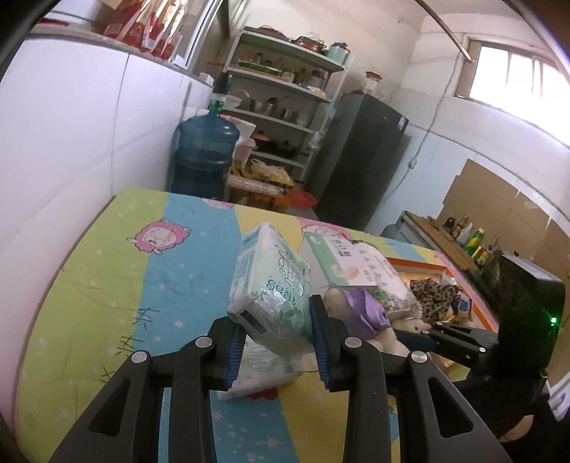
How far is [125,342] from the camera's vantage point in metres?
0.147

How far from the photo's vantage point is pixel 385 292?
0.240 metres

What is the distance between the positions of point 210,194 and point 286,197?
0.363 meters

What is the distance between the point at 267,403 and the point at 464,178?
1.979 metres

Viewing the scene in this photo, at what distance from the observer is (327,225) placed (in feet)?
1.583

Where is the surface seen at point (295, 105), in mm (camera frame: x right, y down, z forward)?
(147, -1401, 1904)

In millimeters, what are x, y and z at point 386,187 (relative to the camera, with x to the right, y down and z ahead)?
(1137, -608, 2140)

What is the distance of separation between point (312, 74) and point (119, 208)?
7.288 feet

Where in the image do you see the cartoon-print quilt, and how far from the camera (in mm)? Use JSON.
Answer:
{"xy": [107, 285], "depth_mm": 182}

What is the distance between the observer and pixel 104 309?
0.160 metres

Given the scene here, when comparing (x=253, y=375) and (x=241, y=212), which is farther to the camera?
(x=241, y=212)

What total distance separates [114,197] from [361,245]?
18.10 inches

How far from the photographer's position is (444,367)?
0.195 meters

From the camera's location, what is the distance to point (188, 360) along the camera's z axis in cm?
6.6

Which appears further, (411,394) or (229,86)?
(229,86)

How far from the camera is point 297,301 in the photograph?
0.332 feet

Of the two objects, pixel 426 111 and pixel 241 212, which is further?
pixel 426 111

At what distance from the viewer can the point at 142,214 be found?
300 mm
